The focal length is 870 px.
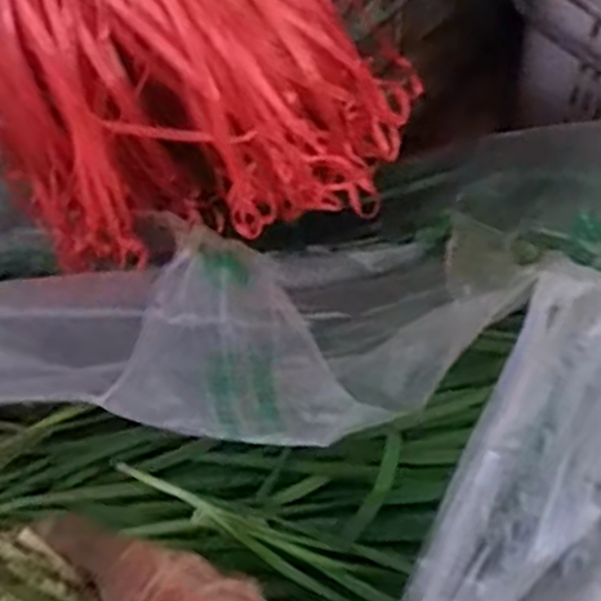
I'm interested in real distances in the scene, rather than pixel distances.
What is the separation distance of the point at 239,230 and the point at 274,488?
15.5cm

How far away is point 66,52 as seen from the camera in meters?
0.42

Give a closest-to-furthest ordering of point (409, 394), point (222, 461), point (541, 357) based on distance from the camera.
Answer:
point (541, 357)
point (409, 394)
point (222, 461)

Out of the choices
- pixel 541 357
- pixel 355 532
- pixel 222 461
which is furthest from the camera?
pixel 222 461

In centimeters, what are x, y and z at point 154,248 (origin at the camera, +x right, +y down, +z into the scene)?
(-8.3, -3.0, 49.9)

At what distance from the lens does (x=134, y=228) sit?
0.49m

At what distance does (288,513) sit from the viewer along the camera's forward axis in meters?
0.51

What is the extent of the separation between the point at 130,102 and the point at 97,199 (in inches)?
2.41

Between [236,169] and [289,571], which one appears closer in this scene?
[236,169]

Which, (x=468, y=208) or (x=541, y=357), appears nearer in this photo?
(x=541, y=357)

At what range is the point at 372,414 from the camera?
39.0cm

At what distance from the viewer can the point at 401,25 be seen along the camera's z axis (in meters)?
0.68

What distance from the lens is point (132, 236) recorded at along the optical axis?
1.601 ft

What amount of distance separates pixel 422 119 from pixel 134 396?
51.9 centimetres

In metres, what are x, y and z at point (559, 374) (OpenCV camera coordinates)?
(0.096, 0.028, 0.321)

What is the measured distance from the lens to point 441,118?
2.765ft

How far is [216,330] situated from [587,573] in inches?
7.89

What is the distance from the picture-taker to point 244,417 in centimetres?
40.9

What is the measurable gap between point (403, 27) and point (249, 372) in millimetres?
367

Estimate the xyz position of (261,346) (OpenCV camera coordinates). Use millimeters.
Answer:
(-19, 22, 436)

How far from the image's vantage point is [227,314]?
437mm

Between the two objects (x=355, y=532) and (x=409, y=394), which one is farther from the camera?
(x=355, y=532)

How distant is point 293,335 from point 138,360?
0.253ft
